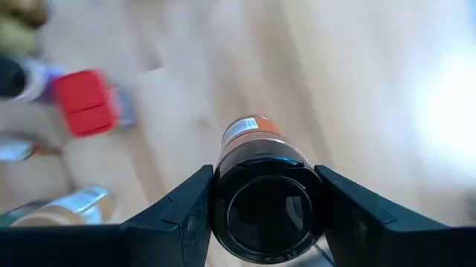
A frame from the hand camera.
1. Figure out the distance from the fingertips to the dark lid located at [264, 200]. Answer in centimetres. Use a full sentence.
The straight-line distance between the gripper tips and the dark lid located at [264, 200] is 2.6 centimetres.
